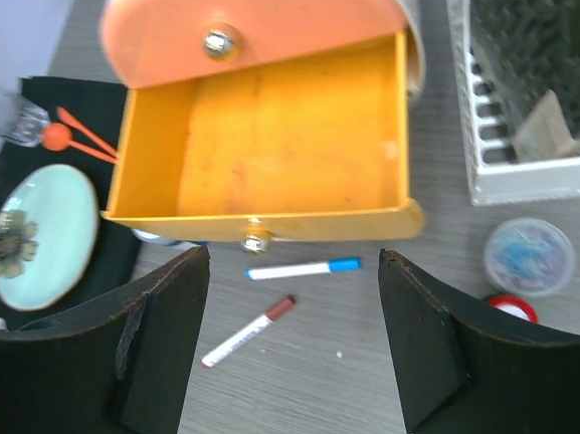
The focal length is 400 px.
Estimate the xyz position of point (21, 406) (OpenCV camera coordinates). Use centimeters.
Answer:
(-3.9, 2.7, 5.7)

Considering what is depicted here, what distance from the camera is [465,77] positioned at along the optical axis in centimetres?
31.8

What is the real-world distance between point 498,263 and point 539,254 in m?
0.032

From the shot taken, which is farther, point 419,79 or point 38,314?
point 38,314

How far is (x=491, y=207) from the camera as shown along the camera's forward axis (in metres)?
0.356

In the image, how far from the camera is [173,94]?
1.166 ft

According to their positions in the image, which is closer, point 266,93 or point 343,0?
point 343,0

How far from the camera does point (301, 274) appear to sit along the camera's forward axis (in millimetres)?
408

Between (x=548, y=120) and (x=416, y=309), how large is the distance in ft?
0.824

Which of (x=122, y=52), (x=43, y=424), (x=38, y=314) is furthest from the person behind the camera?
(x=38, y=314)

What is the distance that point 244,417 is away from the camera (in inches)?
15.62

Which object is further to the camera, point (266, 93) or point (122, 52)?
point (266, 93)

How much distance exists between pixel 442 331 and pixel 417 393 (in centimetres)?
2.8

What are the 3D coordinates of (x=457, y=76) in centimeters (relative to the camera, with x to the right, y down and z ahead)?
(17.0, -14.2, 39.1)

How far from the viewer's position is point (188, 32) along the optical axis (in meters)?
0.244

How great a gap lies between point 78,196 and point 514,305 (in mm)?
521

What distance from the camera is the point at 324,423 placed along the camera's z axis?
1.204 feet

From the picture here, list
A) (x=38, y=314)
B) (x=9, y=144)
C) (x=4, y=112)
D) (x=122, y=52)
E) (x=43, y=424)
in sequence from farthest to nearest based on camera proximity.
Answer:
1. (x=9, y=144)
2. (x=4, y=112)
3. (x=38, y=314)
4. (x=122, y=52)
5. (x=43, y=424)

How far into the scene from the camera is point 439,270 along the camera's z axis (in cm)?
36.0

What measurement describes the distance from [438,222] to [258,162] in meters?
0.178

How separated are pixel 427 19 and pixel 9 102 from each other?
575 mm

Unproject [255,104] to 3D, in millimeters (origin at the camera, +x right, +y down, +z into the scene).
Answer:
(-31, -102, 357)

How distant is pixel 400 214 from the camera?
0.743ft
